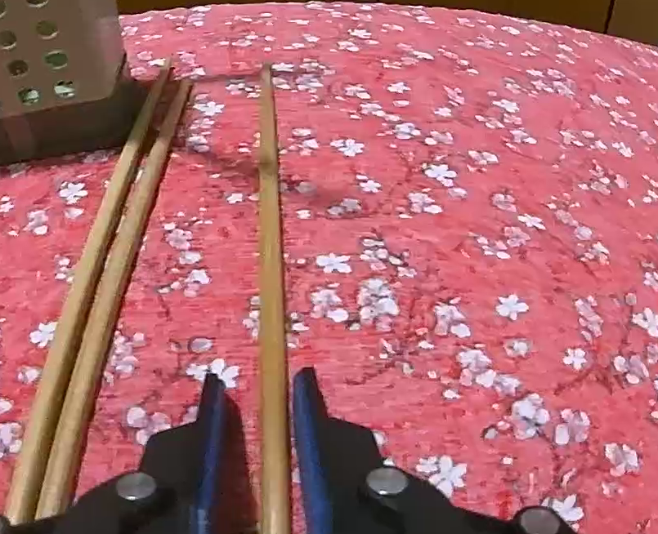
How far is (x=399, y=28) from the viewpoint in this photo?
0.28 meters

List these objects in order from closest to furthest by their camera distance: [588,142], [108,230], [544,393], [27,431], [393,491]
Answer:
[393,491] → [27,431] → [544,393] → [108,230] → [588,142]

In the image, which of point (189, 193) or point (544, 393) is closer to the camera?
point (544, 393)

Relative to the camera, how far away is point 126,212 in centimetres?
17.0

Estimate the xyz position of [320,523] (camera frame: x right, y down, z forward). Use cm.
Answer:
(0.0, 4.1, 7.2)

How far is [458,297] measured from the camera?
15.4 cm

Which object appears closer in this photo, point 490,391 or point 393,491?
point 393,491

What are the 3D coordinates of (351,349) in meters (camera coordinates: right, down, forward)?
(0.006, 0.023, 0.140)

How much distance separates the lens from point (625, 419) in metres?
0.13

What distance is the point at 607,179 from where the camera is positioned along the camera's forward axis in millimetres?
201

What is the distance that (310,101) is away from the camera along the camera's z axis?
0.22 m

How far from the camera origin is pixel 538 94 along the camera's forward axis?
24.5cm

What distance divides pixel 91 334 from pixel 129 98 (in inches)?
4.83

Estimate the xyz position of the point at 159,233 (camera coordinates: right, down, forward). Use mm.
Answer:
(-58, -12, 165)

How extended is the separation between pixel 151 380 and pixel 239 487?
3.9cm

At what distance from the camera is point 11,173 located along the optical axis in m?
0.19

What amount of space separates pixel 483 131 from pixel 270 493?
0.18m

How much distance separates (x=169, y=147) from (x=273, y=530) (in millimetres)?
151

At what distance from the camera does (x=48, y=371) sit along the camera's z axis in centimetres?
12.3

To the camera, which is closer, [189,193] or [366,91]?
[189,193]

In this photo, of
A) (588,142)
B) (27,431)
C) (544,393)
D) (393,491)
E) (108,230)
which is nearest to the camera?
(393,491)

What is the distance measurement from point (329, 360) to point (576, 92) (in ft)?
0.73

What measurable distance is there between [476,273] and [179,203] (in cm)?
10.6
